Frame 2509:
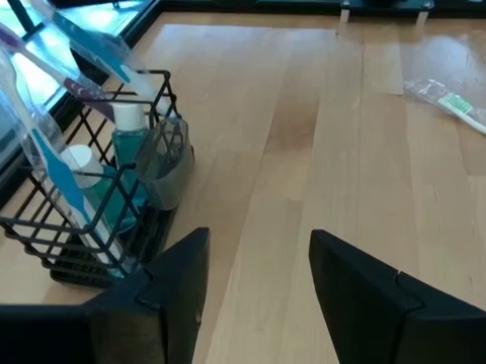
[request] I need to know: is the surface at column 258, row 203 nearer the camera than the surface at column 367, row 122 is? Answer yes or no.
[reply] yes
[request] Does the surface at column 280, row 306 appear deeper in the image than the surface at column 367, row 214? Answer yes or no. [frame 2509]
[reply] no
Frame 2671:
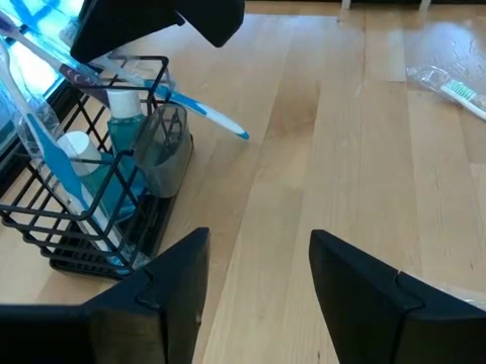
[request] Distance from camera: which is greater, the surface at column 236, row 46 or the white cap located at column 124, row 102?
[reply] surface at column 236, row 46
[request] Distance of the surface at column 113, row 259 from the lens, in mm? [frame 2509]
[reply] 208
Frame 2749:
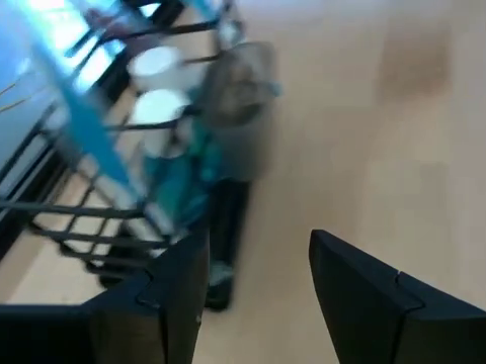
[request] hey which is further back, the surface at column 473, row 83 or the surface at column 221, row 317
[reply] surface at column 473, row 83
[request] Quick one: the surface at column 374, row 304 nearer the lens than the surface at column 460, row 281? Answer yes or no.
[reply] yes
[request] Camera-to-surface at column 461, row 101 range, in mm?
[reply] 228
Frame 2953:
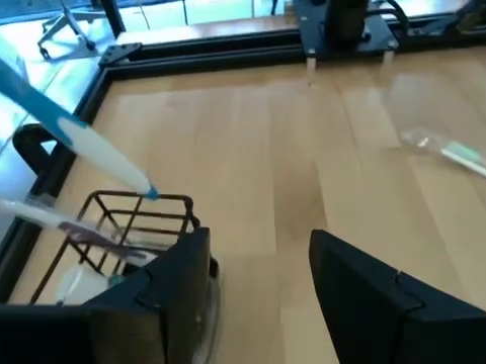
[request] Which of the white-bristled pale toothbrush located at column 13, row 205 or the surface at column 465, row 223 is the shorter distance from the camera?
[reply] white-bristled pale toothbrush located at column 13, row 205
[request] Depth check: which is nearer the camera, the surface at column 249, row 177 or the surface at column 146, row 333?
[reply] surface at column 146, row 333
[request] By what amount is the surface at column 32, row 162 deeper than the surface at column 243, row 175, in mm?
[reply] 63
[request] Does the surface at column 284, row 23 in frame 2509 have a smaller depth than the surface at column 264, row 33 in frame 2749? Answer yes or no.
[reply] no
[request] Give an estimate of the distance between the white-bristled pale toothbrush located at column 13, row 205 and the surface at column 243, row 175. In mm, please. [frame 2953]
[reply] 224
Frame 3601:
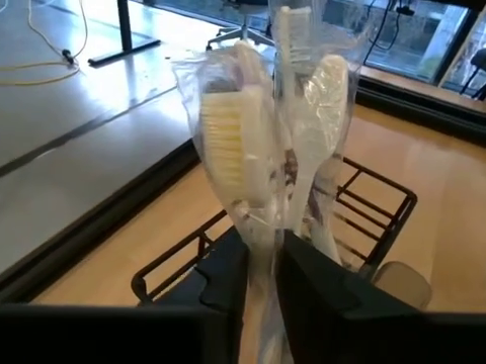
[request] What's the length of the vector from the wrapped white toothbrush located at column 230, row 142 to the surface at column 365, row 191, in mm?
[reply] 289
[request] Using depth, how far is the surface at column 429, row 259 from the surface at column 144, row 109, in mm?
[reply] 1978
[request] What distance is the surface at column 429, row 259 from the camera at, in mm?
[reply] 293
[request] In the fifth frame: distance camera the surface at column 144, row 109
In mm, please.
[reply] 2032
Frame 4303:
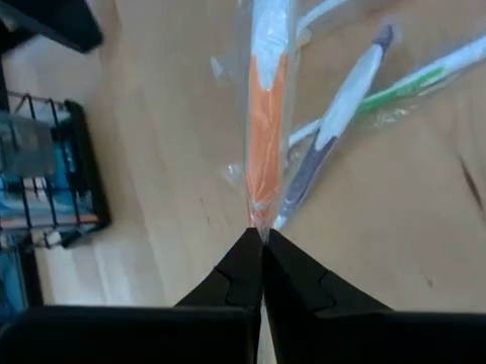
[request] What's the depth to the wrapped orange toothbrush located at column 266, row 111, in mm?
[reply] 113
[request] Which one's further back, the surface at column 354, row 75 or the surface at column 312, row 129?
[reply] surface at column 312, row 129
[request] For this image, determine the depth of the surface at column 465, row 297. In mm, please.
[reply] 162
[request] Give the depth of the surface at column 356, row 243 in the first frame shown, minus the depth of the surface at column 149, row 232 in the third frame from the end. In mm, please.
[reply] -40
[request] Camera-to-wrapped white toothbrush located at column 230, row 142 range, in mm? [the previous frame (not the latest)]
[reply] 99
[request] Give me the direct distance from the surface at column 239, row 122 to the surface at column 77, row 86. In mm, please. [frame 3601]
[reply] 2416
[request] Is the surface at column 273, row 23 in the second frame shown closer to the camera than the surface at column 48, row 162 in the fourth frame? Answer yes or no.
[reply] no
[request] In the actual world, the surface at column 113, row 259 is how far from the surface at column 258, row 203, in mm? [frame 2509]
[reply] 137
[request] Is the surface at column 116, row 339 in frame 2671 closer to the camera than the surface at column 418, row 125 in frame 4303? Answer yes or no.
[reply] yes
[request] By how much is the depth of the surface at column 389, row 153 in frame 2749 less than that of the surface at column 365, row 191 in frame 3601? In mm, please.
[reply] 137
